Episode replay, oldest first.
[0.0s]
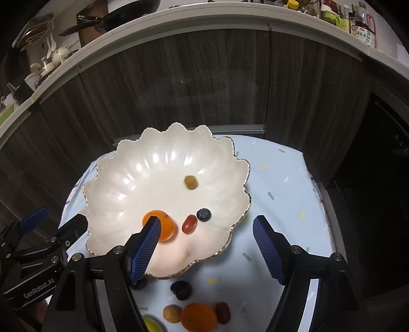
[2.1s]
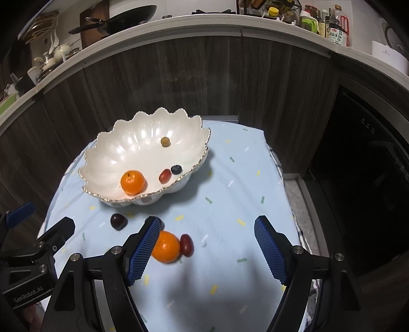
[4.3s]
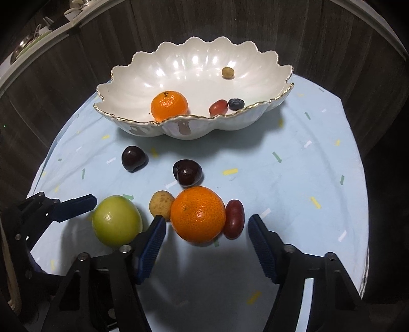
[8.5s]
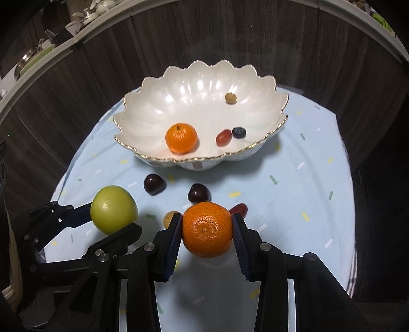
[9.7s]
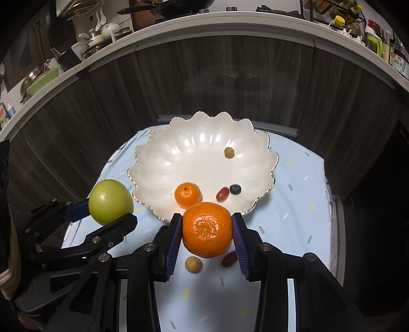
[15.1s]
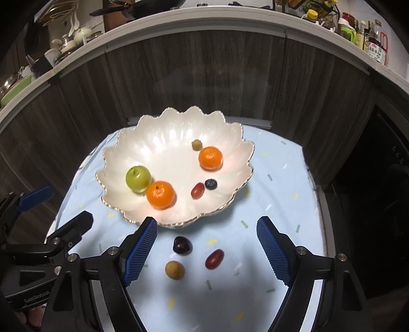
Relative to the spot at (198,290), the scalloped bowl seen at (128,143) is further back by 5 in.
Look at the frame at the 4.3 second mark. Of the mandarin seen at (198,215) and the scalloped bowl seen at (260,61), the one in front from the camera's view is the mandarin.
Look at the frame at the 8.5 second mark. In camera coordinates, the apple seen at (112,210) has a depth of 4 in.
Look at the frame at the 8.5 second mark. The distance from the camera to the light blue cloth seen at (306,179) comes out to 8 in.
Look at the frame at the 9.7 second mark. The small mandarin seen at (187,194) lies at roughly 11 in from the camera.
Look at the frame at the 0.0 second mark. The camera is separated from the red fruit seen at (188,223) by 9 in.
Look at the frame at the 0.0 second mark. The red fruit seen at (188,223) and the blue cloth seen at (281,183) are 7 in apart.
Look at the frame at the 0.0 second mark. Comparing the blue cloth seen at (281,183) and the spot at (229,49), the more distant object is the spot at (229,49).
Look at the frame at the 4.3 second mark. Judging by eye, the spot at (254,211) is 5 in from the camera.
